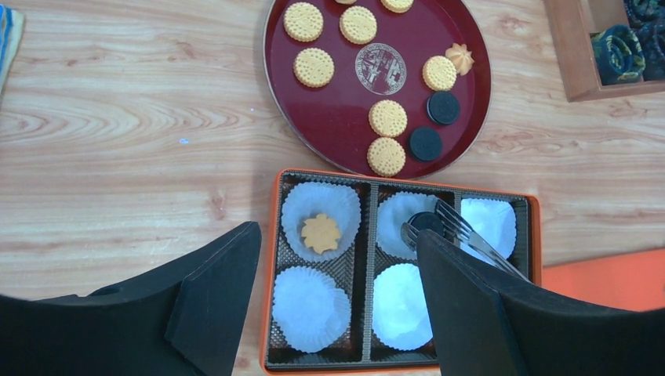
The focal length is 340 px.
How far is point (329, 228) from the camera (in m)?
0.379
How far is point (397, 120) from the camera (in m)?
0.420
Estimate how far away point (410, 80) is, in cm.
44.5
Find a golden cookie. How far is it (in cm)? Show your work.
Pixel: (387, 111)
Opposite edges: (369, 118), (407, 118)
Apparent size = 407 - 369 = 38 px
True size ≈ 4.9 cm
Depth = focal length × true size / apparent size = 340 × 4.9 / 38 = 43.8 cm
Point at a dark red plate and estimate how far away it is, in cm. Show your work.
Pixel: (379, 66)
Opposite edges: (271, 89), (490, 89)
Apparent size = 490 - 271 = 219 px
True size ≈ 29.0 cm
Depth = focal length × true size / apparent size = 340 × 29.0 / 219 = 45.0 cm
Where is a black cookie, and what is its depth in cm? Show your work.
Pixel: (426, 145)
Opposite edges: (425, 127), (425, 160)
Apparent size = 160 - 127 = 33 px
True size ≈ 4.4 cm
Depth = focal length × true size / apparent size = 340 × 4.4 / 33 = 45.3 cm
